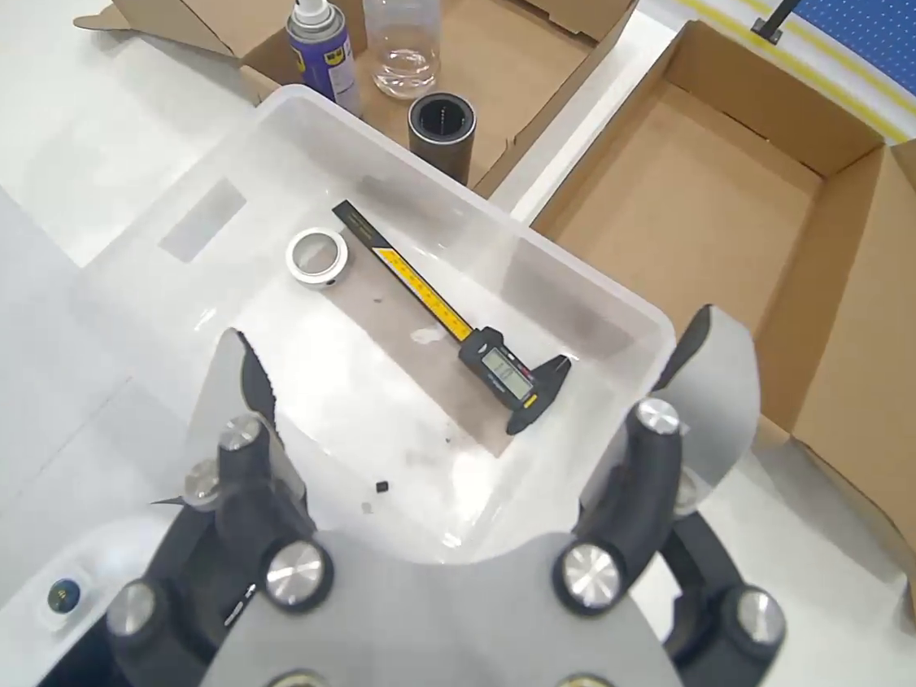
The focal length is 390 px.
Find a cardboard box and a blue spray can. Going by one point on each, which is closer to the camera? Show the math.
Cardboard box: pixel (533, 10), depth ≈ 42.4 cm
Blue spray can: pixel (319, 40), depth ≈ 27.3 cm
Compare the depths: 27.3 < 42.4
Closer to the camera: blue spray can
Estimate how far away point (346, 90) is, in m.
0.32
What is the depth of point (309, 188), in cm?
33.4
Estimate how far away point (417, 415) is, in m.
0.29
